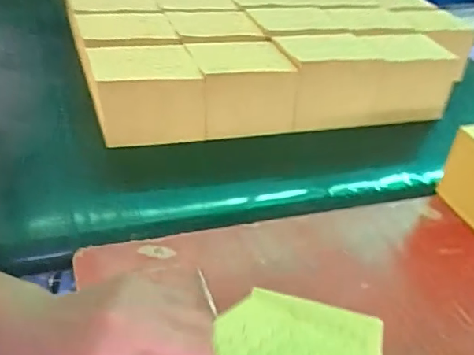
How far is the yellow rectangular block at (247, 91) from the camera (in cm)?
83.3
